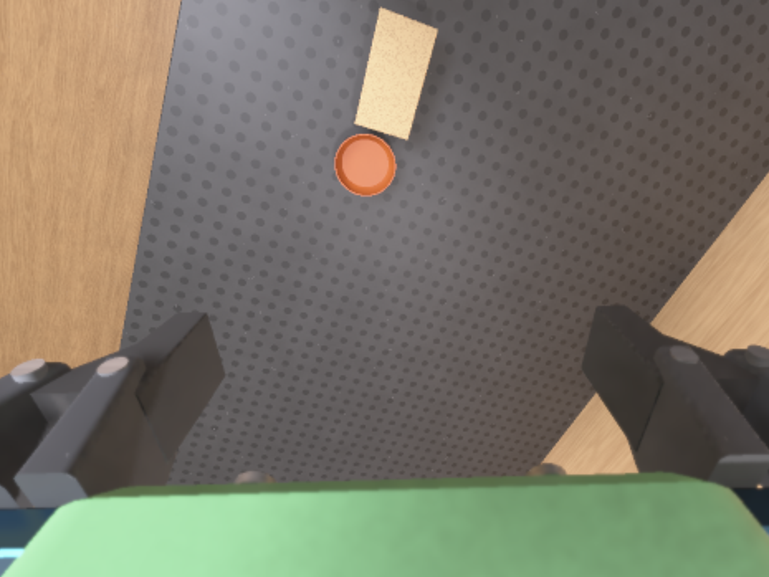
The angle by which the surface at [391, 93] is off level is 0 deg.
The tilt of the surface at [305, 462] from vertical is 90 deg.
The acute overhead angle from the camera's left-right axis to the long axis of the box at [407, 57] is 75 deg.
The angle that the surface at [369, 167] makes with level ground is 0 deg.
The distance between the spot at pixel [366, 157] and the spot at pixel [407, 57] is 4 in.
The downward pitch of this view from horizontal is 62 deg.
